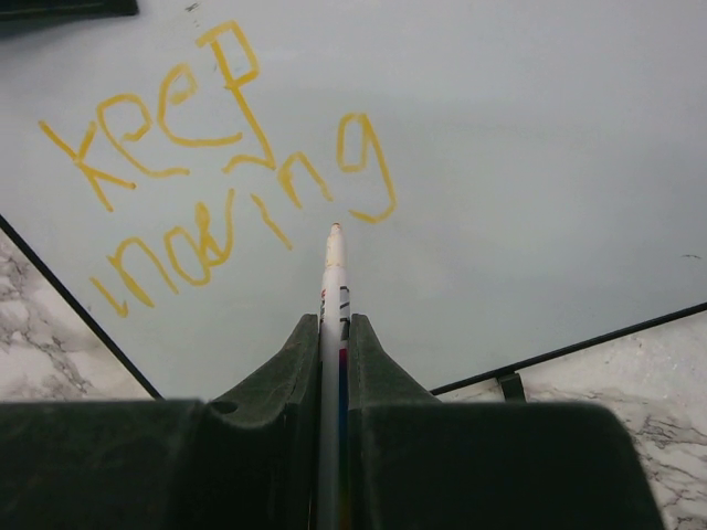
How far off is the white marker at pixel (333, 271) from whoever took this picture?
A) 8.8 cm B) 4.8 cm C) 16.0 cm D) 2.6 cm
Answer: C
Camera-to-pixel (688, 306) range?
A) 26.5 cm B) 15.7 cm
Answer: A
Judge whether pixel (634, 33) lies more than 8 cm away from the camera.
A) Yes B) No
Answer: A
Please determine whether pixel (179, 78) is closer to the camera than pixel (123, 228).
A) Yes B) No
Answer: A
Farther one, pixel (212, 207) or pixel (222, 404)?
A) pixel (222, 404) B) pixel (212, 207)
Answer: B
